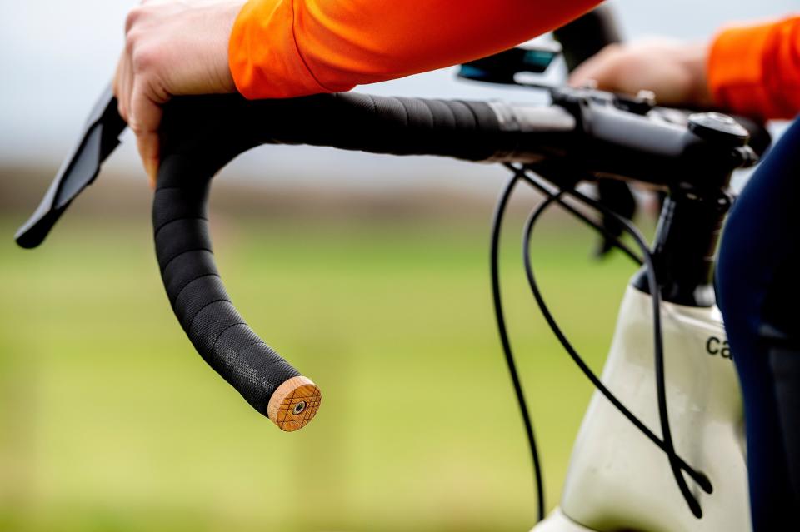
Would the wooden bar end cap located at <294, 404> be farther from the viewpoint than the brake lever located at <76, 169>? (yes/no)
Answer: no
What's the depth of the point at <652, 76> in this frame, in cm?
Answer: Close to 114.0 centimeters.
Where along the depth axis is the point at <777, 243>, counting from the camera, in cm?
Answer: Approximately 70.7 centimeters.
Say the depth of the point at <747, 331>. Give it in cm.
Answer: Depth: 72.2 centimeters.
